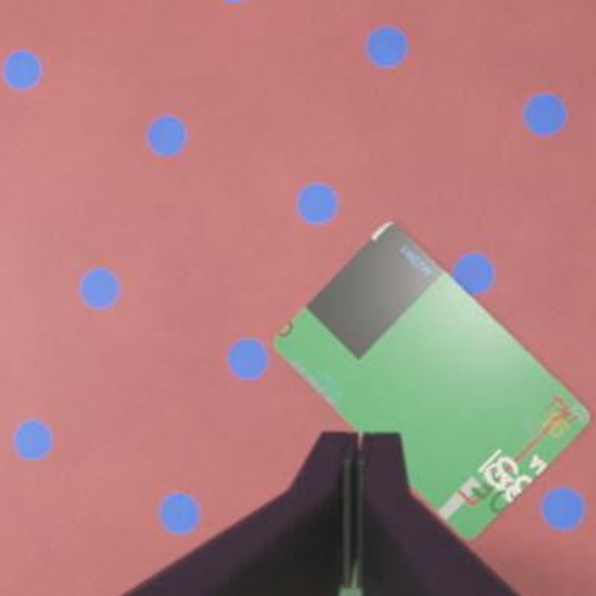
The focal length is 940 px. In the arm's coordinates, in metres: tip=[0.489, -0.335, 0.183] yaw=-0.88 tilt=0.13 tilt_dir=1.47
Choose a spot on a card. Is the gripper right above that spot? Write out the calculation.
Card: at (431, 378)
Spot straight below the gripper: (421, 390)
Offset right in the picture ≈ 0.003 m
Offset up in the picture ≈ 0.004 m
Picture right, in the arm's axes = (cos(yaw), sin(yaw)) = (cos(-0.88), sin(-0.88)) = (0.637, -0.771)
Picture up, in the arm's axes = (-sin(yaw), cos(yaw)) = (0.771, 0.637)
Move = offset right × picture right + offset up × picture up = 0.003 × (0.637, -0.771) + 0.004 × (0.771, 0.637) = (0.005, 0.000) m
Goal = tip + move = (0.489, -0.335) + (0.005, 0.000) = (0.494, -0.335) m
Length of the move = √(0.005² + 0.000²) = 0.005 m
Lined up (within 0.02 m)? 0.005 < 0.02, so yes
